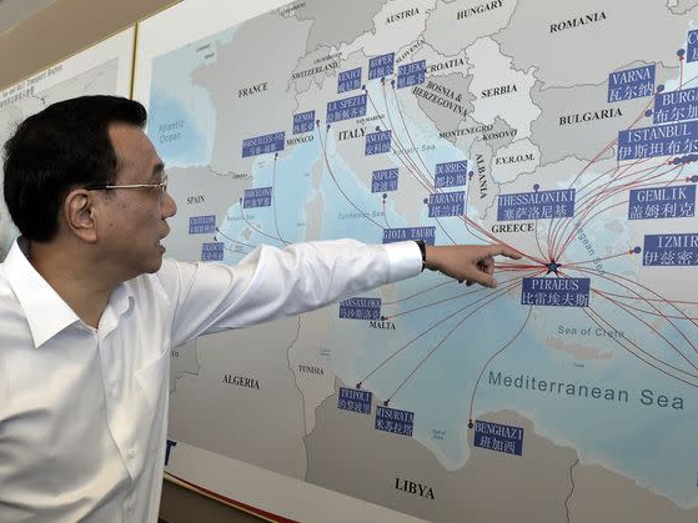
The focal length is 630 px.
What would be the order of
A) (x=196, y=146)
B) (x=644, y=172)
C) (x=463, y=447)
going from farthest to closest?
1. (x=196, y=146)
2. (x=463, y=447)
3. (x=644, y=172)

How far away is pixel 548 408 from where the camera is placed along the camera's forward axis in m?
1.11

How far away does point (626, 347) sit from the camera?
1.03 meters

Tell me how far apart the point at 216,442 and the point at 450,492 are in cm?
77

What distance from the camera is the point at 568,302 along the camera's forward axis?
3.59 ft

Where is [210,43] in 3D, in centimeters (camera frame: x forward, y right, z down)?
(189, -42, -66)

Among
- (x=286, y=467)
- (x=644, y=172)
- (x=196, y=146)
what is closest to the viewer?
(x=644, y=172)

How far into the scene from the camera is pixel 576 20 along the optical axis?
1119mm

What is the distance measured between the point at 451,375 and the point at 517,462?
20cm

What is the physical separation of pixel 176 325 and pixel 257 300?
0.56 feet

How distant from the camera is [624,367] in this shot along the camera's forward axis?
3.37 ft

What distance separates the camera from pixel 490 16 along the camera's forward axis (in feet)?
4.04

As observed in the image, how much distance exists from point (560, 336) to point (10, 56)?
3142 mm

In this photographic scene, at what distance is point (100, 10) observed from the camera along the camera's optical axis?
8.21ft

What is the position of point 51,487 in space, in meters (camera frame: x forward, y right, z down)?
(1.00, -0.48, 0.36)

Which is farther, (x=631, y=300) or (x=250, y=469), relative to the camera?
(x=250, y=469)

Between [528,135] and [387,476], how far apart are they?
2.44 feet

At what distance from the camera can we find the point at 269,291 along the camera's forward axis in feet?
4.01

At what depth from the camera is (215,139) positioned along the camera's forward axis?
185cm

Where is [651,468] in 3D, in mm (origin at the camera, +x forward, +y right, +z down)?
(987, 469, 322)

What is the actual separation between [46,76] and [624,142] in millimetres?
2553

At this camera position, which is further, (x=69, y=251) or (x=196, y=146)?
(x=196, y=146)

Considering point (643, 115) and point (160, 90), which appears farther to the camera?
point (160, 90)
